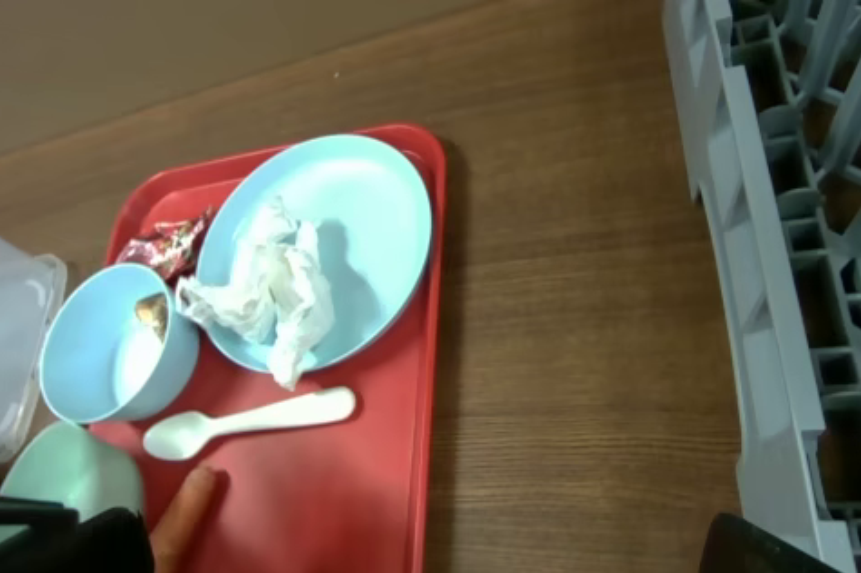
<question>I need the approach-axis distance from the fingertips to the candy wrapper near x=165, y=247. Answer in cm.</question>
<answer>38.2 centimetres</answer>
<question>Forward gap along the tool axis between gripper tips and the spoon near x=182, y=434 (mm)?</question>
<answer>260 millimetres</answer>
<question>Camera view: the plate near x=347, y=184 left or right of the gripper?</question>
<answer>left</answer>
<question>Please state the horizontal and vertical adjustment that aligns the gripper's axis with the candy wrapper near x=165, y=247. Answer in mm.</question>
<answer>left by 208 millimetres, then down by 68 millimetres</answer>
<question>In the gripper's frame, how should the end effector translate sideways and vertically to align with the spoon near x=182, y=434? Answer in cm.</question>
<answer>left by 16.4 centimetres, then down by 16.3 centimetres</answer>
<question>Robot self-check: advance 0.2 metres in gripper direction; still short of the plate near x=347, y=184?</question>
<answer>yep</answer>
